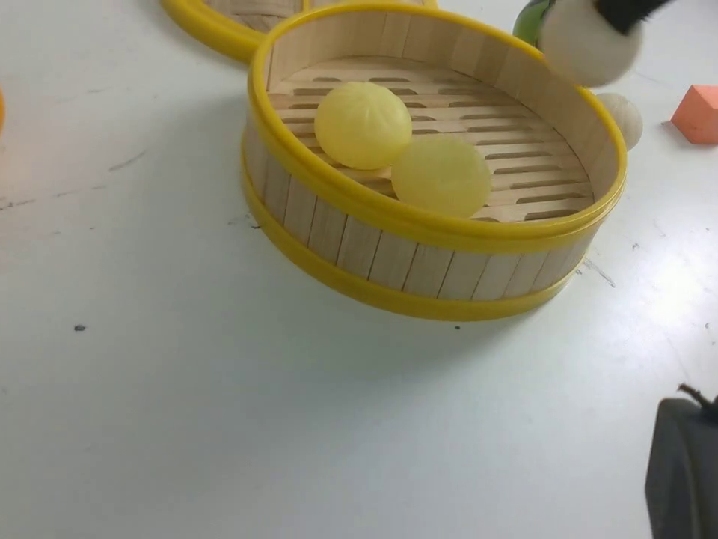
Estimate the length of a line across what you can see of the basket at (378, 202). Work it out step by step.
True size ≈ 19.3 cm
Edges: (249, 110), (604, 217)
Apparent size = √((604 - 249)² + (217 - 110)²) = 371 px
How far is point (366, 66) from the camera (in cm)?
45.6
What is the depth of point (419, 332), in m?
0.35
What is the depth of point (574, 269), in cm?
40.1
